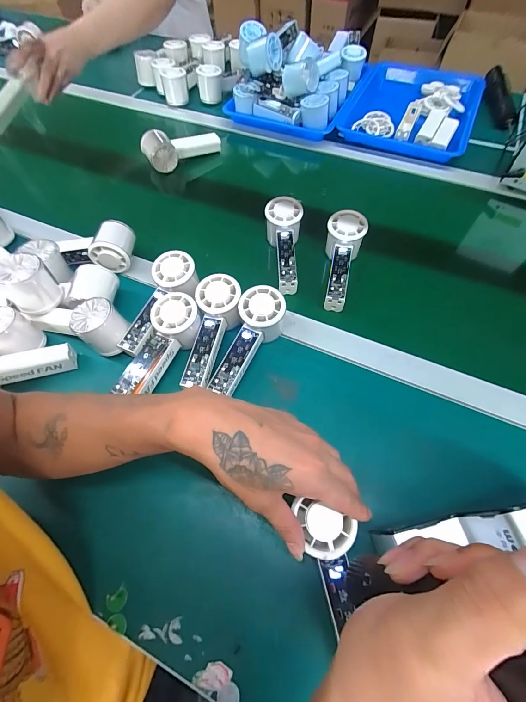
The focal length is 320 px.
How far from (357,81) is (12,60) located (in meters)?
0.73

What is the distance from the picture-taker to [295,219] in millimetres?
475

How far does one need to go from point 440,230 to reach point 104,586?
0.81 metres

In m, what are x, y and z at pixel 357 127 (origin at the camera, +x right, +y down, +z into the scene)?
(0.200, -0.473, 0.672)

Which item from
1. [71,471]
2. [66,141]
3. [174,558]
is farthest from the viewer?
[66,141]

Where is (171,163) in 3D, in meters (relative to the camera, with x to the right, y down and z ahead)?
(-0.183, -0.375, 0.635)

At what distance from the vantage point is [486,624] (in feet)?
0.33

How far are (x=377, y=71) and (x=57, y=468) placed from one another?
3.377ft

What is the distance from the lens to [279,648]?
27.4 cm

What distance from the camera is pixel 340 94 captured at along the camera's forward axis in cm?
69.1

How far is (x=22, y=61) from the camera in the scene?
0.63m

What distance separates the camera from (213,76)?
76.6 cm

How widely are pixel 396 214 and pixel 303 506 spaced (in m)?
0.66

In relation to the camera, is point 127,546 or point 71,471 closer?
point 71,471

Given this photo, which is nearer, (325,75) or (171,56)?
(325,75)

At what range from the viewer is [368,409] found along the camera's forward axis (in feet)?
1.27

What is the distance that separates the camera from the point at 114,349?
1.352 feet

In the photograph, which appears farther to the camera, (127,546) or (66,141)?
(66,141)

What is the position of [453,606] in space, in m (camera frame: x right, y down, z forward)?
(0.065, 0.087, 0.108)

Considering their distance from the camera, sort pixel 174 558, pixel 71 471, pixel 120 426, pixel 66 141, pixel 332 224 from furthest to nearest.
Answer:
pixel 66 141, pixel 332 224, pixel 174 558, pixel 71 471, pixel 120 426

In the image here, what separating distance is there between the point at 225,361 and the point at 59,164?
0.80m

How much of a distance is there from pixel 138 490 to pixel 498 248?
0.77m

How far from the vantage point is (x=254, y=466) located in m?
0.22
